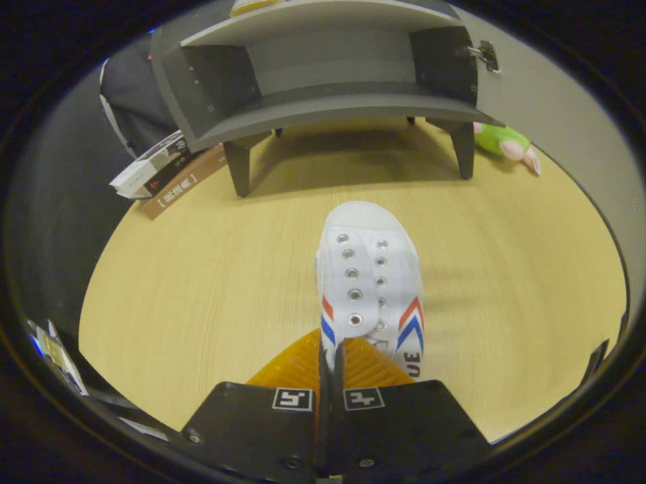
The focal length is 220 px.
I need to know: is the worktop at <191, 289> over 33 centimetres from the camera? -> no
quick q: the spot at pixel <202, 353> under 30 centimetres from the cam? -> yes
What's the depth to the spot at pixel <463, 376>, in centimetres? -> I'd estimate 12.8 centimetres.
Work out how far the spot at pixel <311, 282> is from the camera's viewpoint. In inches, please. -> That's 8.7 inches.
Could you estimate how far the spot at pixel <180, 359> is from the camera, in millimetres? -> Around 170 millimetres.
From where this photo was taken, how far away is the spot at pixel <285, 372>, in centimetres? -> It's about 9.1 centimetres away.
